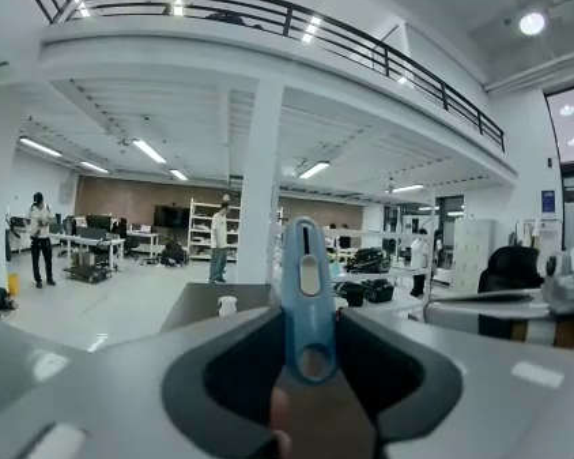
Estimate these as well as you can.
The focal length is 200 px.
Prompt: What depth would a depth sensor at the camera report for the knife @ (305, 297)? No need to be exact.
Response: 0.1 metres.

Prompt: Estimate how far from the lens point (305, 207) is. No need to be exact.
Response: 5.5 metres.

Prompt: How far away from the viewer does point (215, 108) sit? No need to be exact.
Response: 2.3 metres.

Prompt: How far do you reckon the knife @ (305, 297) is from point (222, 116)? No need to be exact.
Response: 2.6 metres.

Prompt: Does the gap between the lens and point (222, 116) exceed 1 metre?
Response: Yes.

